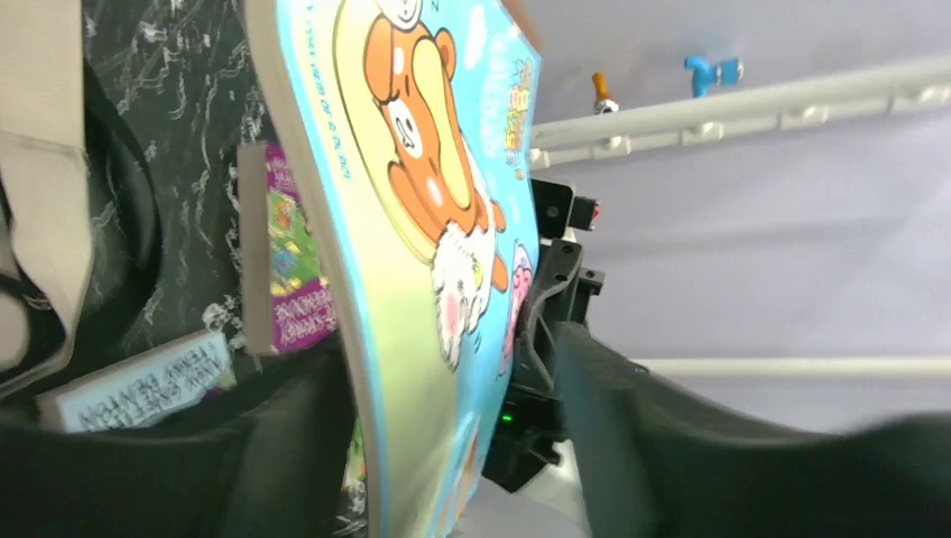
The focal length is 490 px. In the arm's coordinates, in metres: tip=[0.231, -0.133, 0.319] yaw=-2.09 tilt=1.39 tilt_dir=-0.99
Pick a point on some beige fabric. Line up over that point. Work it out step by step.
Beige fabric: pixel (40, 25)
Where the gripper would land: (459, 331)
Offset right in the image ≈ 0.007 m, after correcting for the viewing angle (in raw pixels, the point is left of the landing spot)
Offset up in the image ≈ 0.197 m
Image right, in the arm's axes = (cos(yaw), sin(yaw)) = (cos(-2.09), sin(-2.09)) = (-0.496, -0.868)
Image up, in the arm's axes = (-sin(yaw), cos(yaw)) = (0.868, -0.496)
Move = offset right × image right + offset up × image up = 0.007 × (-0.496, -0.868) + 0.197 × (0.868, -0.496) = (0.168, -0.104) m
Target = tip + move = (0.231, -0.133) + (0.168, -0.104) = (0.399, -0.237) m
Length of the move = √(0.168² + (-0.104)²) = 0.198 m
Lined up already (within 0.02 m)? 0.198 ≥ 0.02, so no
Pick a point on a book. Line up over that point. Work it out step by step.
Book: pixel (285, 294)
Where the gripper would land: (459, 331)
Offset right in the image ≈ 0.230 m, after correcting for the viewing angle (in raw pixels, the point is left of the landing spot)
Offset up in the image ≈ 0.060 m
Image right, in the arm's axes = (cos(yaw), sin(yaw)) = (cos(-2.09), sin(-2.09)) = (-0.496, -0.868)
Image up, in the arm's axes = (-sin(yaw), cos(yaw)) = (0.868, -0.496)
Move = offset right × image right + offset up × image up = 0.230 × (-0.496, -0.868) + 0.060 × (0.868, -0.496) = (-0.062, -0.229) m
Target = tip + move = (0.231, -0.133) + (-0.062, -0.229) = (0.169, -0.362) m
Length of the move = √((-0.062)² + (-0.229)²) = 0.237 m
Lined up already (within 0.02 m)? 0.237 ≥ 0.02, so no
